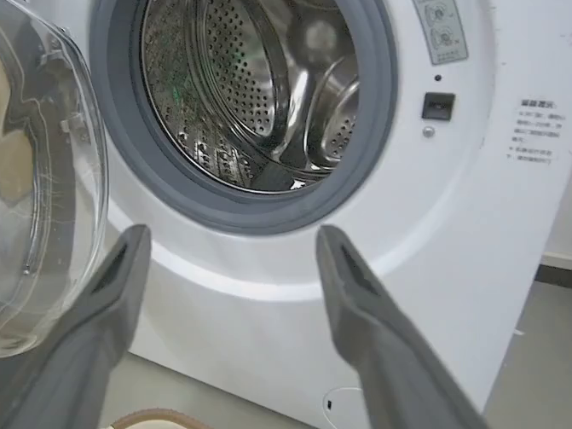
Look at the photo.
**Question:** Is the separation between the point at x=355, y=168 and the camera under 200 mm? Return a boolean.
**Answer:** false

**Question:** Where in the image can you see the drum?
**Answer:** x=262, y=56

